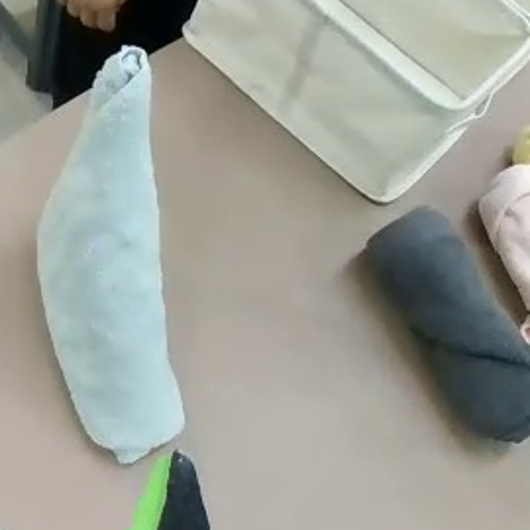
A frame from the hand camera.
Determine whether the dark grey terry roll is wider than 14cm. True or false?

False.

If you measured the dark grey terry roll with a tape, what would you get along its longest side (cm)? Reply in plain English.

It comes to about 20.7cm.

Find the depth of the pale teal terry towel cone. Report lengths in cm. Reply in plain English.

About 40.7cm from the camera.

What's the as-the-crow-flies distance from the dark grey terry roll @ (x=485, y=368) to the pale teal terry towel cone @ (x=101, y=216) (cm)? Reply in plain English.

It comes to 31.6cm.

